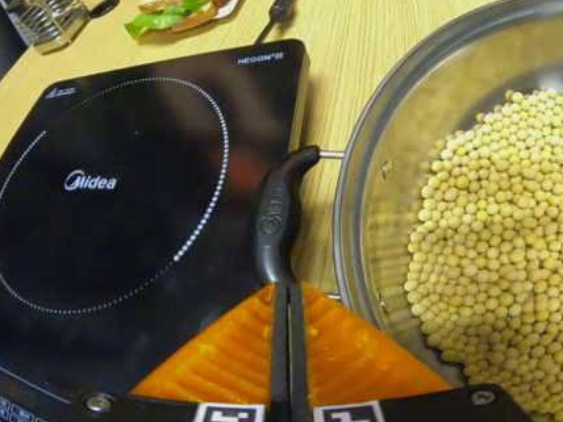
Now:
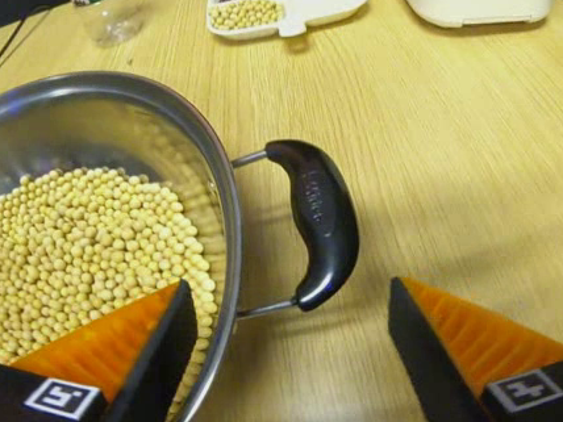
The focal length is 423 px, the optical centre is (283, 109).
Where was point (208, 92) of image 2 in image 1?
out of view
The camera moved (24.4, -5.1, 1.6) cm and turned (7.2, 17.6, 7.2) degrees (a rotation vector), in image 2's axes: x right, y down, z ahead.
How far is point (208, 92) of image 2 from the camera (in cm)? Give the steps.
In image 1: out of view, so can't triangulate
Estimated depth ≈ 31.5 cm
